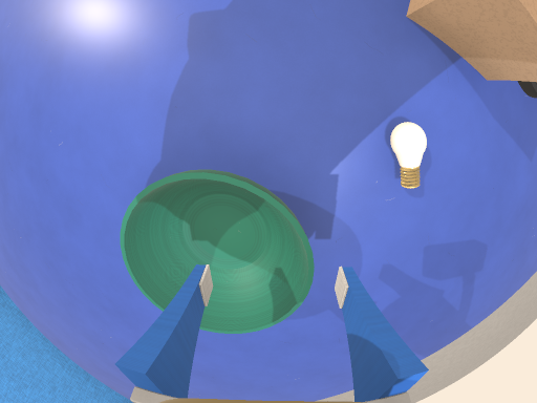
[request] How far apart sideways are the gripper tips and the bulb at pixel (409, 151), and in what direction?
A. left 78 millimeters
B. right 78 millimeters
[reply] B
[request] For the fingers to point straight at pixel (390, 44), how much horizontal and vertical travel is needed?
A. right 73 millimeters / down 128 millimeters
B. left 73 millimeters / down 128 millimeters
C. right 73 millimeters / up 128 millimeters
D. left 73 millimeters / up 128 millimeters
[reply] C
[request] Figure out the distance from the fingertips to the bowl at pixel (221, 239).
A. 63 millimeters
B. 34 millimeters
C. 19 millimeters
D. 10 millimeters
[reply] A
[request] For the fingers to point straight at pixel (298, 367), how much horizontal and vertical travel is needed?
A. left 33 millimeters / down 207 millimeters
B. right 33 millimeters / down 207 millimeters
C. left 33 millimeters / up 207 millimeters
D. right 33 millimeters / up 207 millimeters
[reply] B
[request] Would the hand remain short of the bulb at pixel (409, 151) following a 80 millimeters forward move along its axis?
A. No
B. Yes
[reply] A
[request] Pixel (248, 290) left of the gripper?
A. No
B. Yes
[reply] B
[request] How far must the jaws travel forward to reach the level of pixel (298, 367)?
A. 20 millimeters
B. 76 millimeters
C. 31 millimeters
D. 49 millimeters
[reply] D
